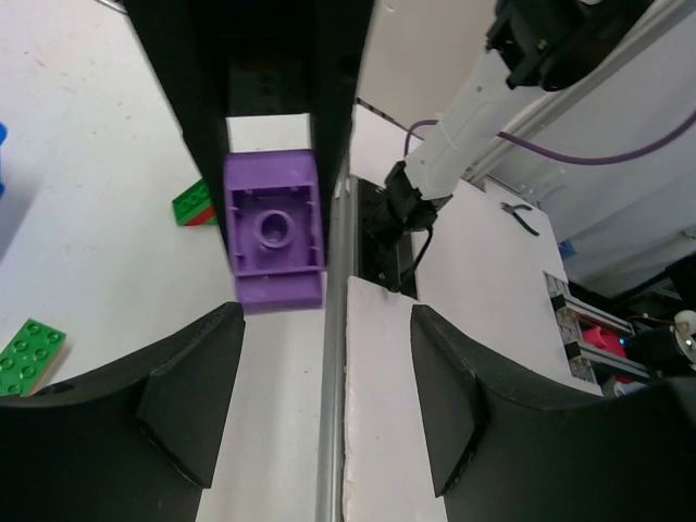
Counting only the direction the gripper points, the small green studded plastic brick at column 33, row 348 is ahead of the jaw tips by 0.082 m.
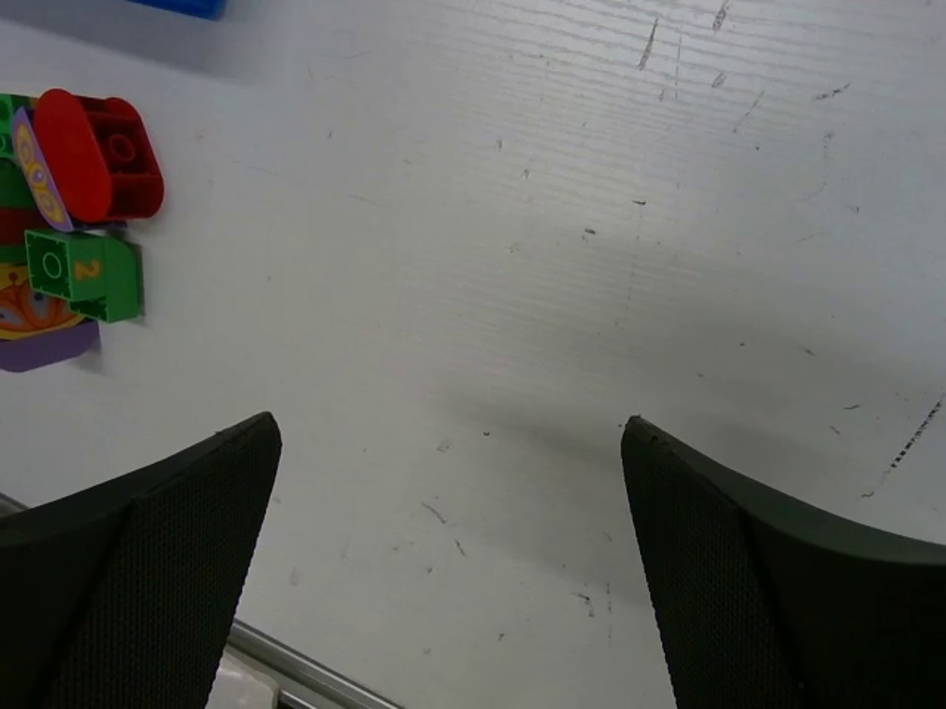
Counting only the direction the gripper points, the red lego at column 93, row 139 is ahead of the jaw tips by 0.174 m.
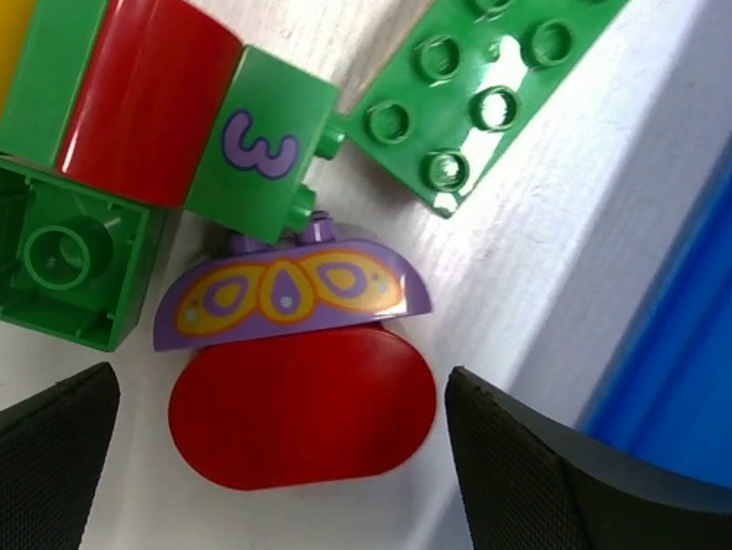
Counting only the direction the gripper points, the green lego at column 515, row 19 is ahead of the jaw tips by 0.038 m.
